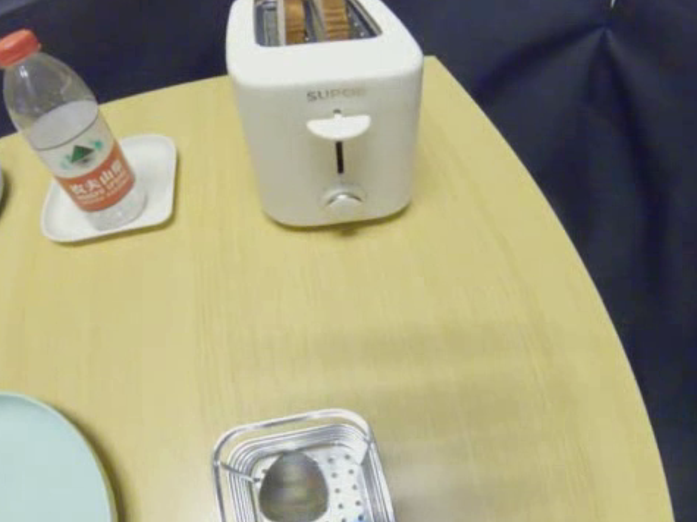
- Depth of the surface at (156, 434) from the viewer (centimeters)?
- 27.8 centimeters
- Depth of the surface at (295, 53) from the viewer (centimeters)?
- 27.1 centimeters
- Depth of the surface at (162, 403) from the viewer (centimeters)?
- 29.3 centimeters
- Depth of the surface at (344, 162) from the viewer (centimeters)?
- 32.0 centimeters
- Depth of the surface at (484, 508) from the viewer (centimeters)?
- 25.0 centimeters
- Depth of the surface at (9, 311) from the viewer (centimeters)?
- 34.2 centimeters
